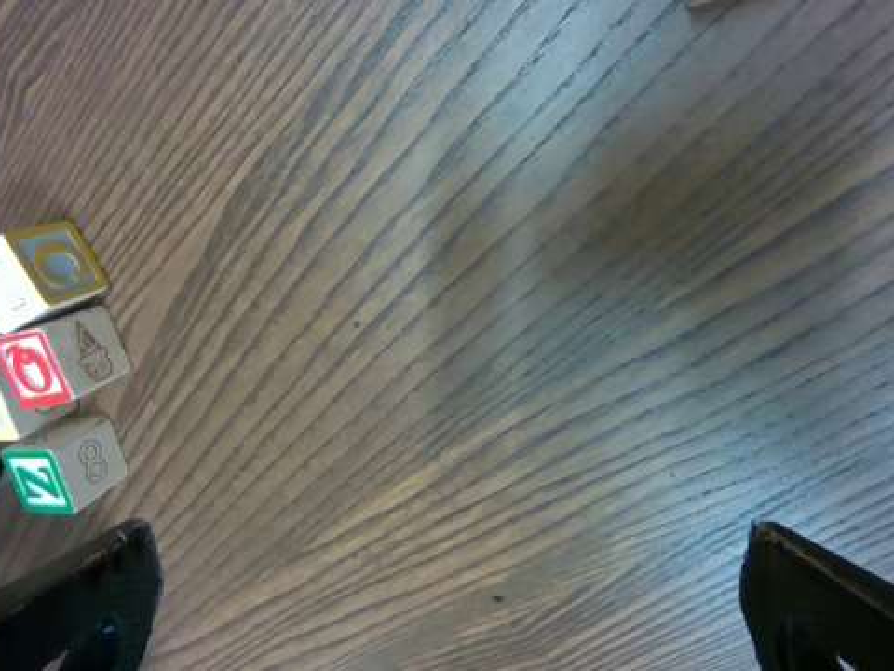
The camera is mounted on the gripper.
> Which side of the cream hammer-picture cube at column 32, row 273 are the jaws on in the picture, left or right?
right
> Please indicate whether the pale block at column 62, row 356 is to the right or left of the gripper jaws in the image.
left
